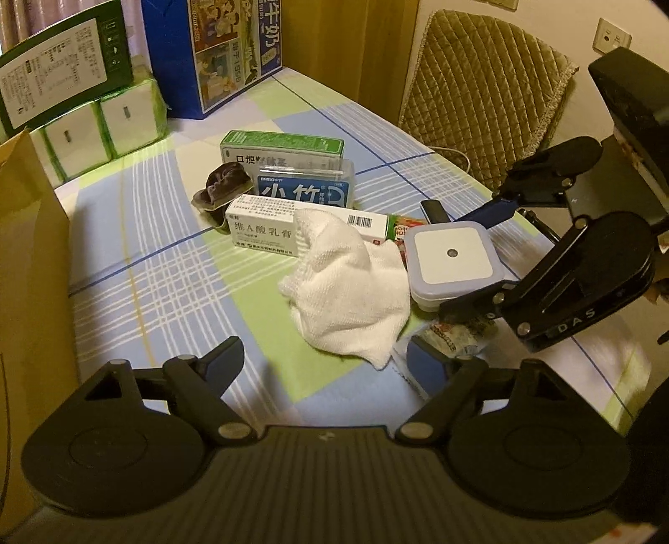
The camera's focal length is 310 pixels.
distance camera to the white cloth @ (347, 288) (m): 0.187
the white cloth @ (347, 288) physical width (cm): 8.2
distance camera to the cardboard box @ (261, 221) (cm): 23.9
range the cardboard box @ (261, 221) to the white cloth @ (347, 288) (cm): 9.5
